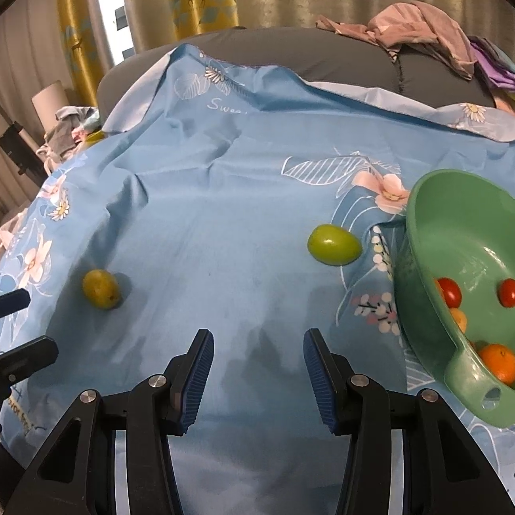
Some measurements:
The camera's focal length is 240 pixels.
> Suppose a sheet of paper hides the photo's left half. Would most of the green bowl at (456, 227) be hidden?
no
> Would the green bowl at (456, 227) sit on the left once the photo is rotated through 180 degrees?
yes
